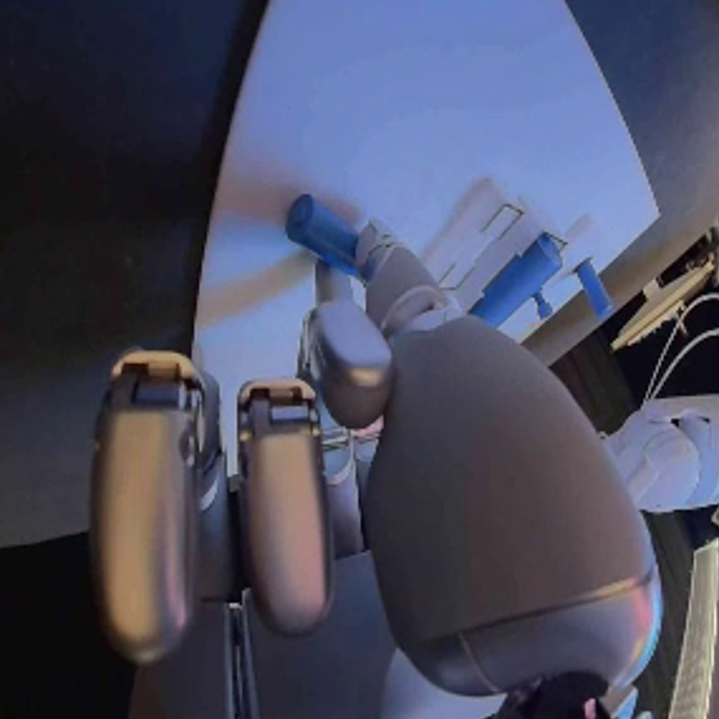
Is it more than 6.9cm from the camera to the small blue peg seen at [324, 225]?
Yes.
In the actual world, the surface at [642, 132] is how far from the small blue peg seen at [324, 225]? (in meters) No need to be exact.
0.20m.
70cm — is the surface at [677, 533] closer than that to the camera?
No.
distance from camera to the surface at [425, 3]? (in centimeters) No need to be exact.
7cm.
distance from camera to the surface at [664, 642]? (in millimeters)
1257mm.
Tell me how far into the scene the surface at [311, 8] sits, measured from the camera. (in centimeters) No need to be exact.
7cm.
